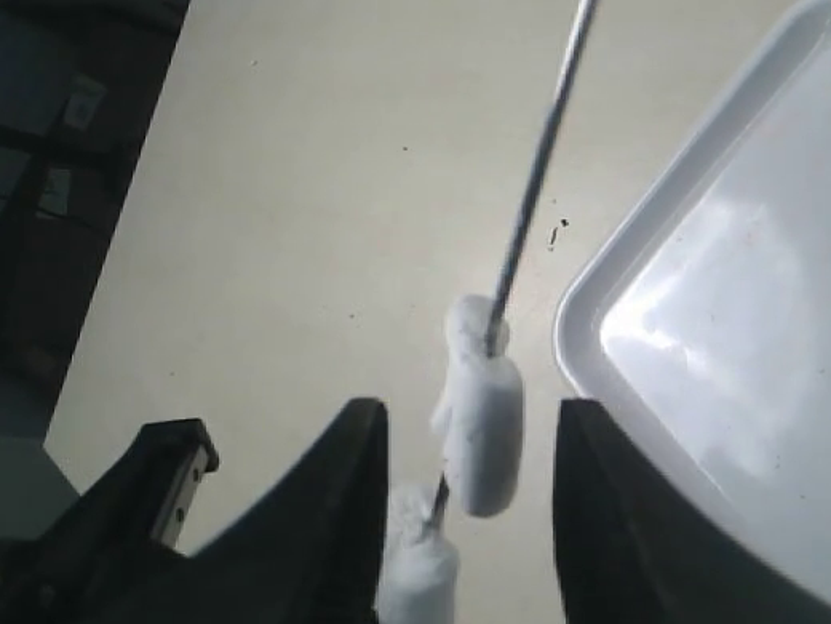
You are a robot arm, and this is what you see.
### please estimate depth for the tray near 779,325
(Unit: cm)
The photo places the tray near 779,325 at a depth of 28.3 centimetres.

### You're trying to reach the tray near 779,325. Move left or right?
Horizontally, the tray near 779,325 is offset from the gripper to the right.

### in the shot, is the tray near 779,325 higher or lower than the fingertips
In the shot, the tray near 779,325 appears higher than the fingertips.

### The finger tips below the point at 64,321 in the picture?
Yes.

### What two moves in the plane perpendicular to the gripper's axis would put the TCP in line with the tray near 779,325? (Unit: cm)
To line the gripper up with the tray near 779,325 in its own frame, it should move 11.0 centimetres right and 5.4 centimetres down.

